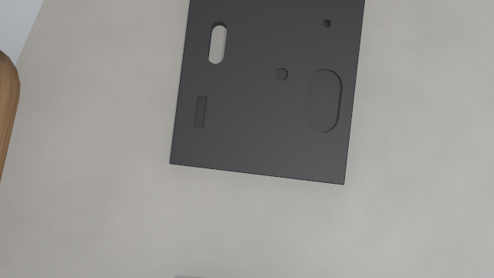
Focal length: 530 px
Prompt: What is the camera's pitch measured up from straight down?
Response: 2 deg

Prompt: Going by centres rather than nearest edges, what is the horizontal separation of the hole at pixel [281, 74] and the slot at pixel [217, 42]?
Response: 36 mm

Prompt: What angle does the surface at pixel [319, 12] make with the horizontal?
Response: 0 deg

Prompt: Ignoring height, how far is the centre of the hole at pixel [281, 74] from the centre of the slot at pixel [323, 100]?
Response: 25 mm

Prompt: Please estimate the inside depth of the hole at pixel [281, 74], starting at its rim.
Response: 4 mm

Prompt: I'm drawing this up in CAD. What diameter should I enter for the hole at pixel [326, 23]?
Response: 4 mm

